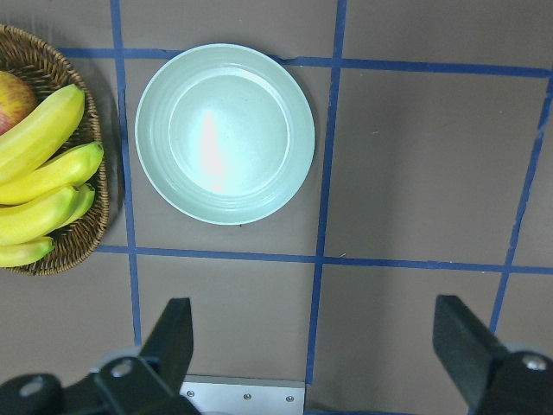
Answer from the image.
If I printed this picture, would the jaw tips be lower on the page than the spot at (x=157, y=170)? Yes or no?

Yes.

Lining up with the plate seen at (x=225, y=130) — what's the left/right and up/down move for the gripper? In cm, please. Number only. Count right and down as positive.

-8.4, -6.1

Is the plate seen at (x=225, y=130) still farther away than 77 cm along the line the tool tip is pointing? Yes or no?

No.

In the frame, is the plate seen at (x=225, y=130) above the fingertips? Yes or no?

Yes.

